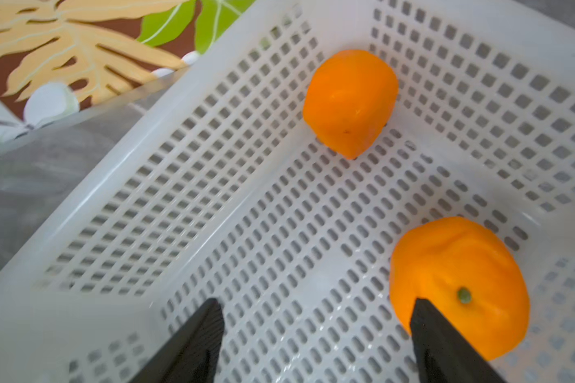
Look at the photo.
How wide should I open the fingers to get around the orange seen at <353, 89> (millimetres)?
60 millimetres
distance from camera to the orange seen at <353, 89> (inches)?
7.1 inches
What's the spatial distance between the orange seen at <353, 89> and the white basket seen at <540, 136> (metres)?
0.111 metres
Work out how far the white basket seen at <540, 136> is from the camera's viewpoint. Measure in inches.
6.2 inches
